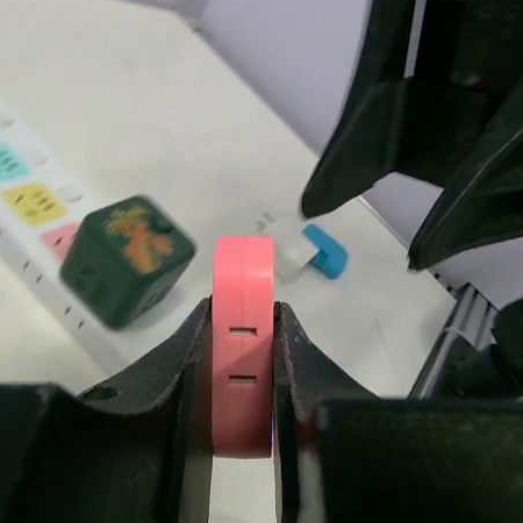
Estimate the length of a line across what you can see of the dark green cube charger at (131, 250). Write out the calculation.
True size ≈ 7.5 cm
Edge pixels: (81, 301), (166, 216)
Size in the image = √((166 - 81)² + (301 - 216)²) = 120 px
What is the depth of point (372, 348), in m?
0.491
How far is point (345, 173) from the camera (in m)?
0.209
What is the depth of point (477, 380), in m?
0.489
